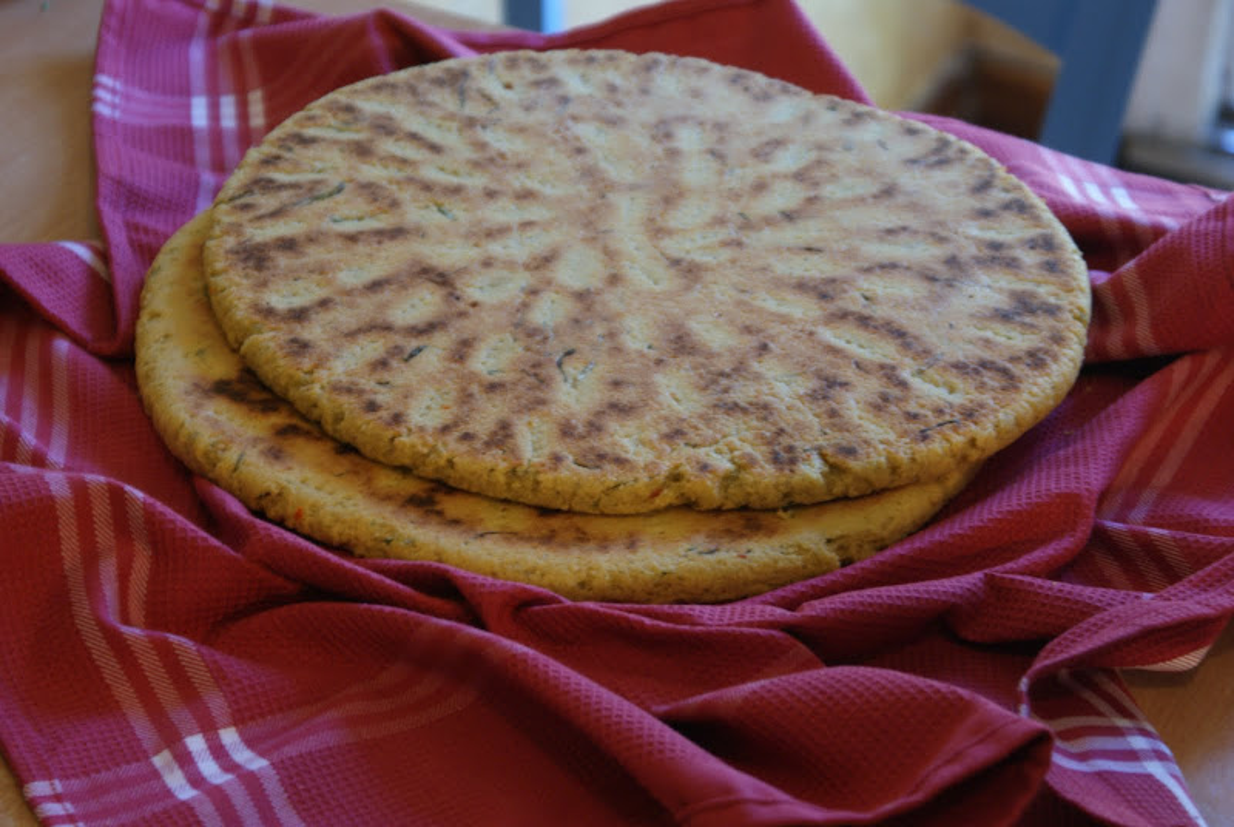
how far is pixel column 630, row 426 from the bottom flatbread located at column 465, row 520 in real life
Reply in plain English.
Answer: Approximately 56 mm.
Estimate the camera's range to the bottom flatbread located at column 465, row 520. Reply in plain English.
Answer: Roughly 558 mm from the viewpoint.
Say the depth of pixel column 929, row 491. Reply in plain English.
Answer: 576 mm or so.
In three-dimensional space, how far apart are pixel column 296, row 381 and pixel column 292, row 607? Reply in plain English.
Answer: Somewhere around 77 mm.
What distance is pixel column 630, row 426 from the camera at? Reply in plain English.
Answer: It's 568 mm away.
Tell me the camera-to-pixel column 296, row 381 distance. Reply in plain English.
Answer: It's 579 mm away.
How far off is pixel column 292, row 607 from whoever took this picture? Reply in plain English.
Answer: It's about 535 mm away.
